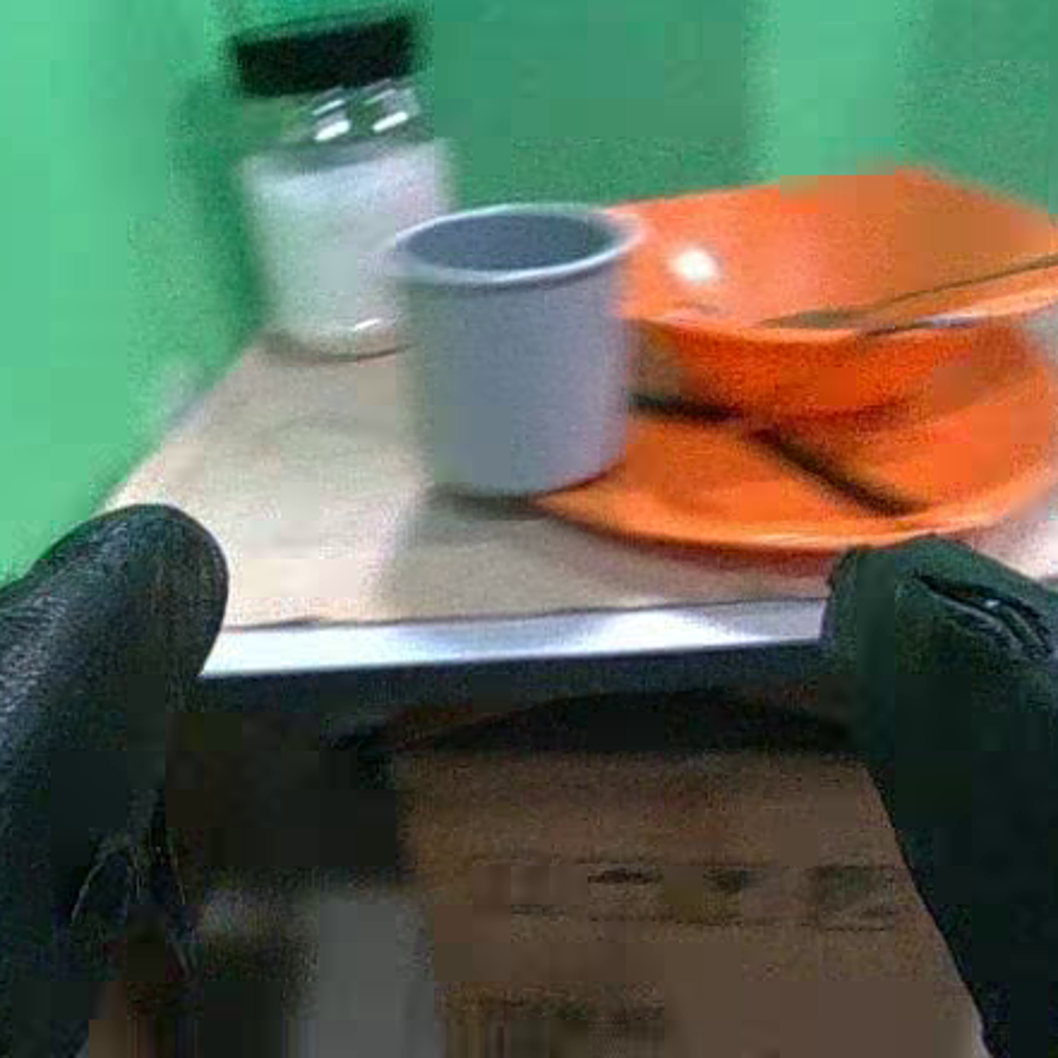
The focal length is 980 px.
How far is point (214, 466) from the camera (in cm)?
44.3
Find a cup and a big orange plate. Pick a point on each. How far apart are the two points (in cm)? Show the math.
Cup: pixel (512, 289), depth ≈ 32.0 cm
Big orange plate: pixel (970, 447), depth ≈ 34.9 cm
Offset across the image ≈ 17.4 cm
Depth offset = 34.9 − 32.0 = 2.9 cm
Total distance = √(offset across the image² + depth offset²) = √(17.4² + 2.9²) = 17.6 cm
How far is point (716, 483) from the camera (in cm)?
36.2
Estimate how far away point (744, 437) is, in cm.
38.3
